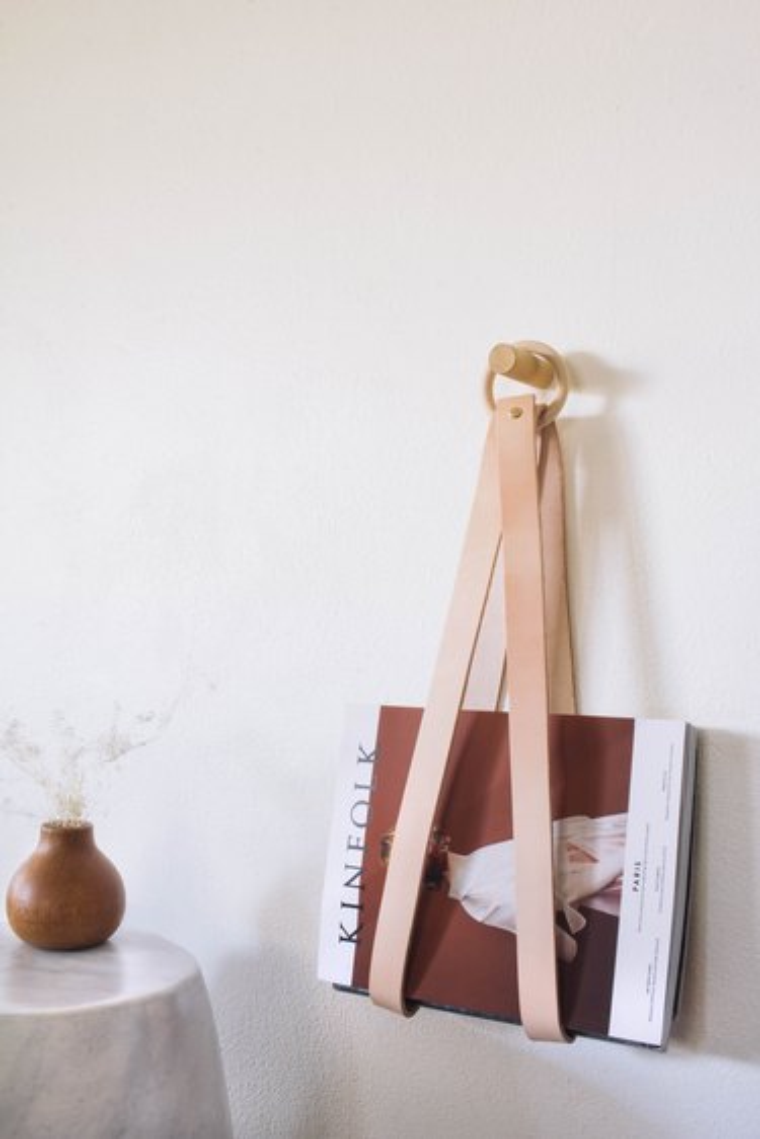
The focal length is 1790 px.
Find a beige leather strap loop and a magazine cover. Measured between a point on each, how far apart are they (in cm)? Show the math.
Beige leather strap loop: pixel (527, 702), depth ≈ 144.5 cm
Magazine cover: pixel (479, 862), depth ≈ 146.3 cm
Difference across the image ≈ 13.8 cm
Depth difference = 146.3 − 144.5 = 1.8 cm
Total distance = √(difference across the image² + depth difference²) = √(13.8² + 1.8²) = 13.9 cm
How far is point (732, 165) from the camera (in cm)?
145.7
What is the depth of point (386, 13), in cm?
165.6
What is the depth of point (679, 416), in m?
1.463
